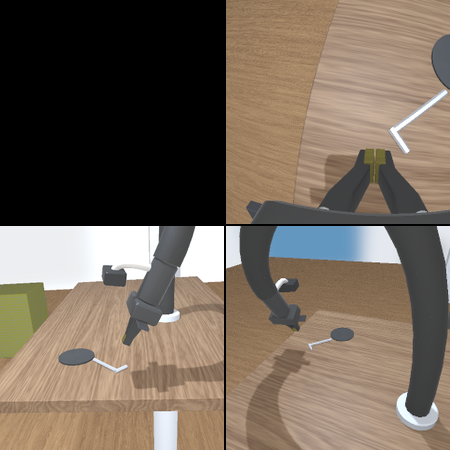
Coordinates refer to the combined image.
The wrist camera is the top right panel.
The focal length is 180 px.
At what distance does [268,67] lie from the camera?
3.626ft

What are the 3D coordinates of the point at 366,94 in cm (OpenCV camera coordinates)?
(3.3, -2.1, 20.8)

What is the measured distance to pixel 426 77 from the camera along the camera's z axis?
0.20 meters

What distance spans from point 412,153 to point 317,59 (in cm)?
97.6

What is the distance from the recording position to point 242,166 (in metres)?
1.06

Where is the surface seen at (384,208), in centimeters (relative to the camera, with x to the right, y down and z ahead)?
(5.1, 11.7, 19.0)

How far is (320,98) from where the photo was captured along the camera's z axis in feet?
0.70

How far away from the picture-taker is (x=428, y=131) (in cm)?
19.4

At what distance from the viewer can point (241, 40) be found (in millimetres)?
1167

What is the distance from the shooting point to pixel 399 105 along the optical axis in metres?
0.20

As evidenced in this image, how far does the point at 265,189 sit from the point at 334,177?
103.4 cm

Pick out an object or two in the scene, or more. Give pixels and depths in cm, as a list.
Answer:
- hex key (412, 118): 19.1 cm

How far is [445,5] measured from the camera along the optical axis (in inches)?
8.22
